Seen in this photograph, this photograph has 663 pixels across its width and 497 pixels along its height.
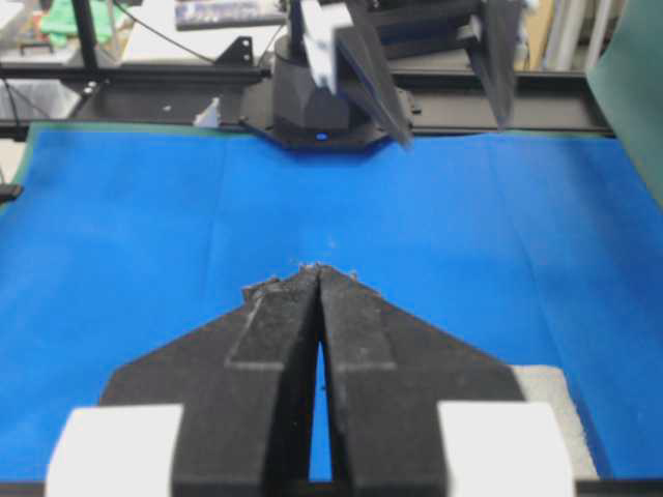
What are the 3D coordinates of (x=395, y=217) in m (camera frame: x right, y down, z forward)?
(0.066, -0.039, 0.649)

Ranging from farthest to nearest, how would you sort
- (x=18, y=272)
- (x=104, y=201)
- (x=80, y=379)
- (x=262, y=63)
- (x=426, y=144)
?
(x=262, y=63)
(x=426, y=144)
(x=104, y=201)
(x=18, y=272)
(x=80, y=379)

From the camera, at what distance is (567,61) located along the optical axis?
2822 mm

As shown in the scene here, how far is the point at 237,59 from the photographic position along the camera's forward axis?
0.905m

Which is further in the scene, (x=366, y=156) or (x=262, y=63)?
(x=262, y=63)

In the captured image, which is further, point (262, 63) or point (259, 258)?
point (262, 63)

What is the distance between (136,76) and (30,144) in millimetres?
194

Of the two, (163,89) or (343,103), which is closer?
(343,103)

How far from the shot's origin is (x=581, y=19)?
2.717 meters

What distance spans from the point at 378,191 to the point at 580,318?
9.41 inches

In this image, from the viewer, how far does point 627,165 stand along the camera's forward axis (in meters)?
0.739

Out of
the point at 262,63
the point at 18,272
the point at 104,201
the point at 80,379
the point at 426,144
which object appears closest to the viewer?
the point at 80,379

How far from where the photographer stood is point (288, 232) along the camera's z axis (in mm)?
626

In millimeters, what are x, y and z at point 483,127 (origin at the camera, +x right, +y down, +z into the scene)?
(185, -155, 799)

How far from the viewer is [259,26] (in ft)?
3.773

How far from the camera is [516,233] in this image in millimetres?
634

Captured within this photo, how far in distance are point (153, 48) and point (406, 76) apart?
15.10 inches

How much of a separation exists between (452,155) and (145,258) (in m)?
0.354

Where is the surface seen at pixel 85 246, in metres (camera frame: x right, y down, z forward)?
(-0.216, -0.010, 0.601)

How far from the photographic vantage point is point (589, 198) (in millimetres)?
686

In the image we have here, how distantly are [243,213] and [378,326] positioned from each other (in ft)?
1.831

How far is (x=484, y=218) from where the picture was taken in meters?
0.651

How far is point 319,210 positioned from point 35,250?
260 mm
